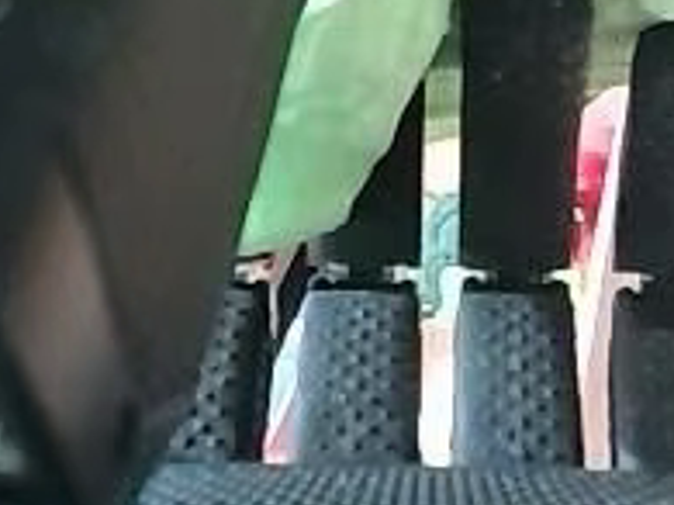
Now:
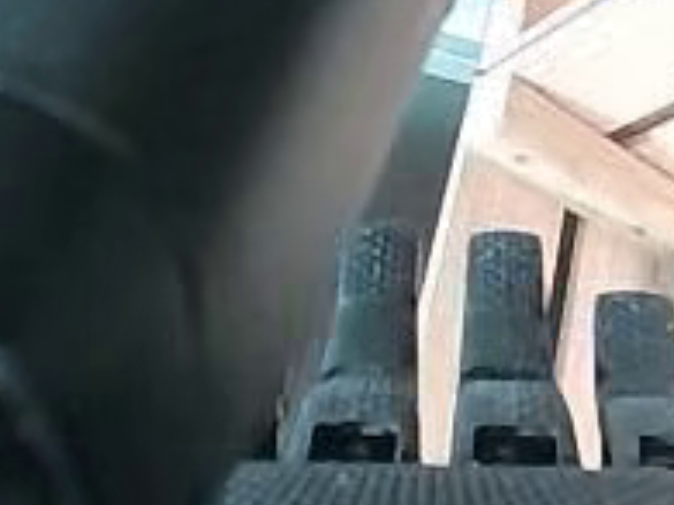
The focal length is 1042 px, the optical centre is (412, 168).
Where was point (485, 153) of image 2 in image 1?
out of view
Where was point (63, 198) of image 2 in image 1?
on the gripper
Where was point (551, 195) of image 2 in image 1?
out of view
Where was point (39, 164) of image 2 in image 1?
on the gripper
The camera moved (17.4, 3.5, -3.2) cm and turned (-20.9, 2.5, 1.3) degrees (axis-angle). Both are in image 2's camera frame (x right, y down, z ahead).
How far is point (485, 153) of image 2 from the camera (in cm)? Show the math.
Match in image 1: out of view, so can't triangulate
Depth ≈ 44.9 cm
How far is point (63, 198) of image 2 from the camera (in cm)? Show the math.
Match in image 1: it moves with the camera, so can't triangulate
Depth ≈ 4.8 cm
